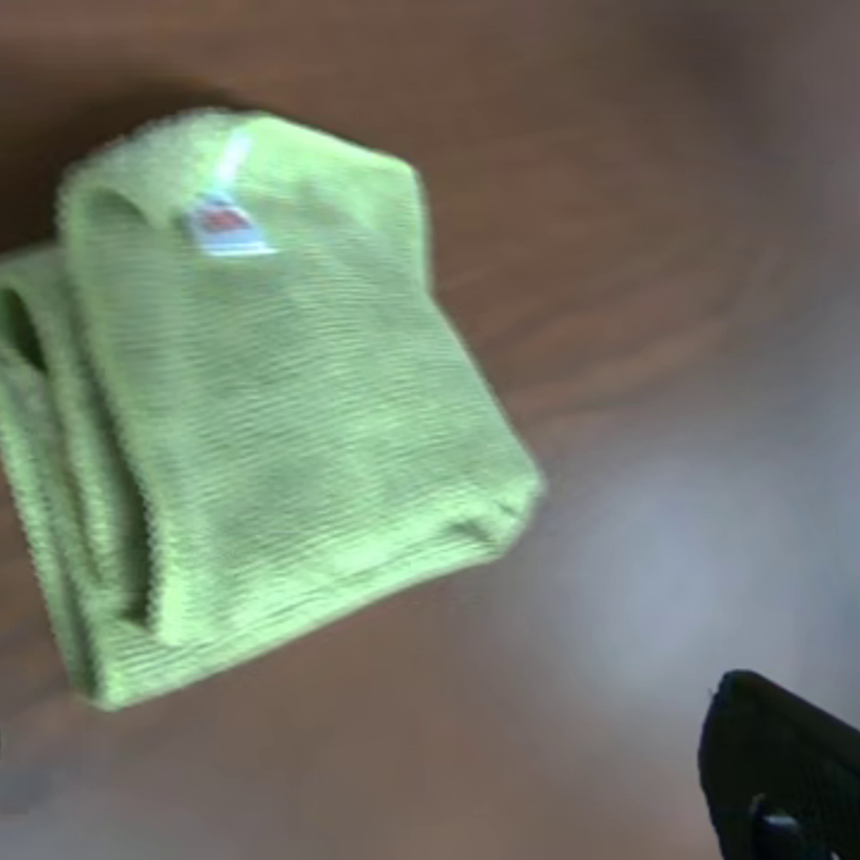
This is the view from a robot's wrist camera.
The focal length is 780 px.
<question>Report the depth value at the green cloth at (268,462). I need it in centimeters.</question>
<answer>18.1 cm</answer>
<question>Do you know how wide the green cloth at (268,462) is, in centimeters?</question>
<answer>12.6 cm</answer>
